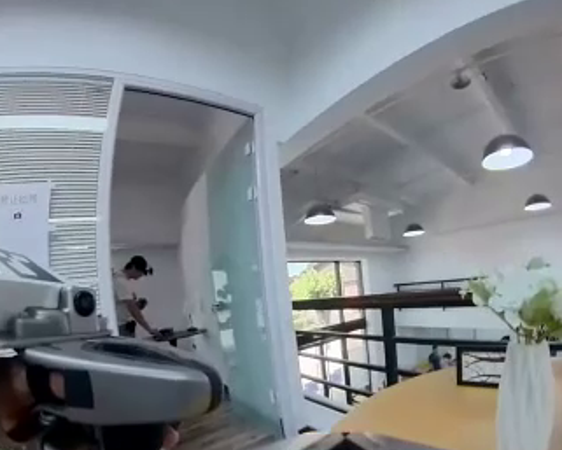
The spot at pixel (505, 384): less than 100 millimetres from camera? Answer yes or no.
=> No
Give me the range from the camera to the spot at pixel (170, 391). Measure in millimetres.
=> 104
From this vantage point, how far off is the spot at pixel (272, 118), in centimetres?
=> 192.8
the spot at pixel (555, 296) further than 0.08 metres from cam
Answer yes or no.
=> Yes
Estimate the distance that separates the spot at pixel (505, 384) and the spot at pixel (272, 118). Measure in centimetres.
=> 199.1
